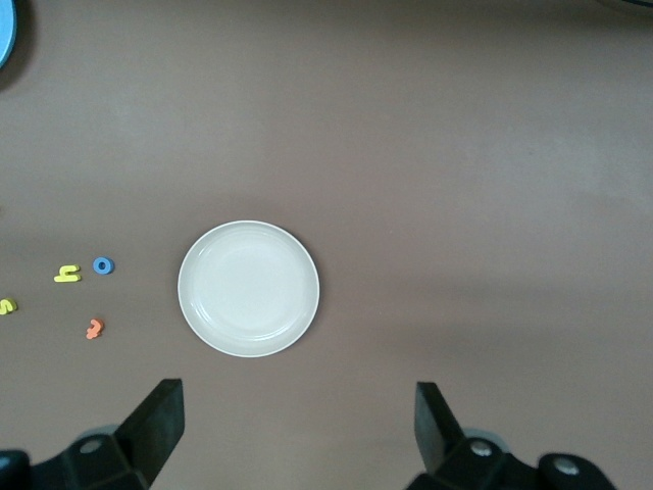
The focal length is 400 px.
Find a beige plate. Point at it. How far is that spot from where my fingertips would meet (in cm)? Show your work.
Where the fingertips would meet: at (303, 390), depth ≈ 16.4 cm
Beige plate: at (247, 289), depth ≈ 57.4 cm
Ahead = object depth - fingertip depth = 57.4 - 16.4 = 41.0 cm
Right of the fingertips ≈ -10.8 cm
Down from the fingertips ≈ 0.3 cm
Straight-line distance = √(ahead² + right² + down²) = √(41.0² + (-10.8)² + 0.3²) = 42.4 cm
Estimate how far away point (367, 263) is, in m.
0.576
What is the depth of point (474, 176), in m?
0.561
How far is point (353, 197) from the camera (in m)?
0.562
